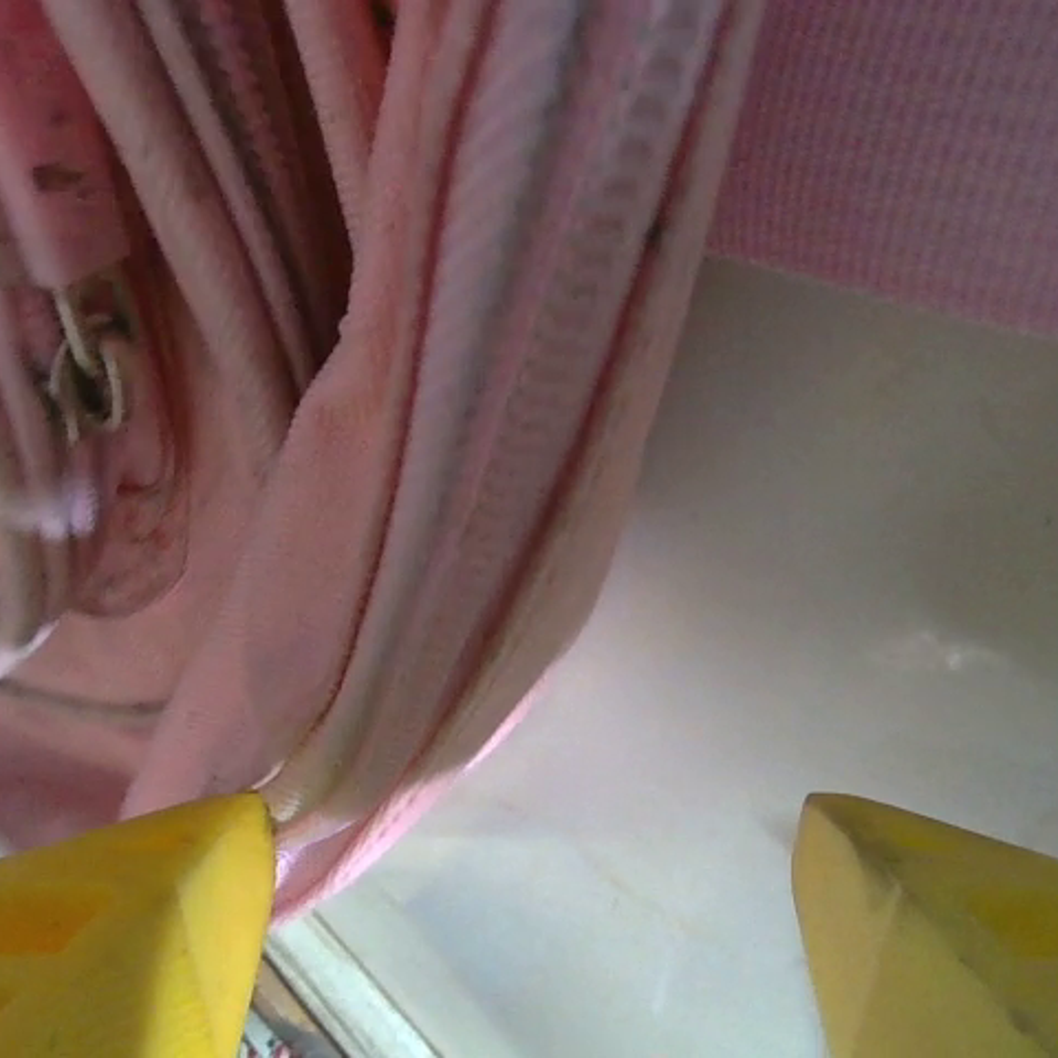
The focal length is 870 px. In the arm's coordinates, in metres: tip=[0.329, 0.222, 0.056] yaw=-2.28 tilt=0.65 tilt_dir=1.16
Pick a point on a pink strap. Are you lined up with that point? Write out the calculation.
Pink strap: at (1015, 164)
Where the gripper would land if lowered straight down: (696, 643)
Gap right in the image ≈ 0.021 m
Gap up in the image ≈ 0.067 m
Image right, in the arm's axes = (cos(yaw), sin(yaw)) = (cos(-2.28), sin(-2.28)) = (-0.651, -0.759)
Image up, in the arm's axes = (-sin(yaw), cos(yaw)) = (0.759, -0.651)
Move = gap right × image right + gap up × image up = 0.021 × (-0.651, -0.759) + 0.067 × (0.759, -0.651) = (0.037, -0.060) m
Target = tip + move = (0.329, 0.222) + (0.037, -0.060) = (0.366, 0.162) m
Distance to move = √(0.037² + (-0.060)²) = 0.070 m
Lined up (within 0.02 m)? 0.070 ≥ 0.02, so no
